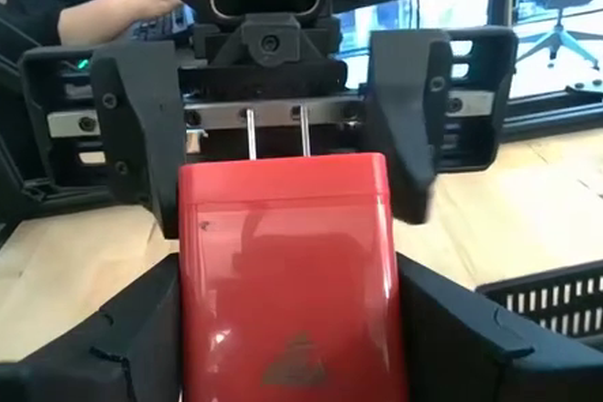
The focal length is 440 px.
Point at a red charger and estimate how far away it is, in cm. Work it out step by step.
Pixel: (293, 349)
Edge pixels: (182, 299), (397, 295)
Size in the image = sqrt((397 - 182)**2 + (299 - 295)**2) = 215 px
Actual size ~ 4.3 cm
Depth = focal length * actual size / size in the image = 440 * 4.3 / 215 = 8.8 cm
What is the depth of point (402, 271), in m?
0.092
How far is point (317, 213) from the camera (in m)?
0.091
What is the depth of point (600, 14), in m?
2.830
